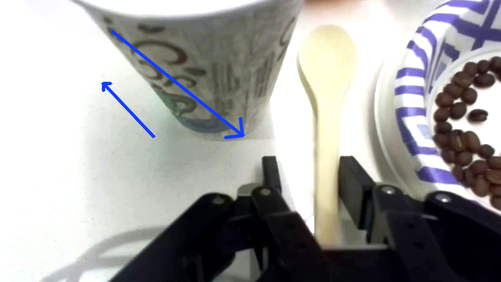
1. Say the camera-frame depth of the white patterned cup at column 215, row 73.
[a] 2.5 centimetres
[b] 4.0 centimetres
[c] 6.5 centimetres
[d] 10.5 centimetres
d
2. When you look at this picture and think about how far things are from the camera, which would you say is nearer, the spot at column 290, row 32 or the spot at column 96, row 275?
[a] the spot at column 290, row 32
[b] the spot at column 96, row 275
a
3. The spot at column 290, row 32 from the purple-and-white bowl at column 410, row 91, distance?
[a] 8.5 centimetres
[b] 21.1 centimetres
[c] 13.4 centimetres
a
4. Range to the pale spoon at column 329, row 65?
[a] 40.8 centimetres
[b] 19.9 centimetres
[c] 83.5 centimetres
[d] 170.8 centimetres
b
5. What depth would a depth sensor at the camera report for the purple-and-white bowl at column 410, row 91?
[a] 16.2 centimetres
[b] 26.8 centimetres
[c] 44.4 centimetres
a
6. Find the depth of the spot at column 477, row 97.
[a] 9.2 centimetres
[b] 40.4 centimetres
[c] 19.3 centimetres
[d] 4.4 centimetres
c
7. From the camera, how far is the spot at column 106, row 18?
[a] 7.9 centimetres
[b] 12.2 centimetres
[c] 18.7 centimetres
a
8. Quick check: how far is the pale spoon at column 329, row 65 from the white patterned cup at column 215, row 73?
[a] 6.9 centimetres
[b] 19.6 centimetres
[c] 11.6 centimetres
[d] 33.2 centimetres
c
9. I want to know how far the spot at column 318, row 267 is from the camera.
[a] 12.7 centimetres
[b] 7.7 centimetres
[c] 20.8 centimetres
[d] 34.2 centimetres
b
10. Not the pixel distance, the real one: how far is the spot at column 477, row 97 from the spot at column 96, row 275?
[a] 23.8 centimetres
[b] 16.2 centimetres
a
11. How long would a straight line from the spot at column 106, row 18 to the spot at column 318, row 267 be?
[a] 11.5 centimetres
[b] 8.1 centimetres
b
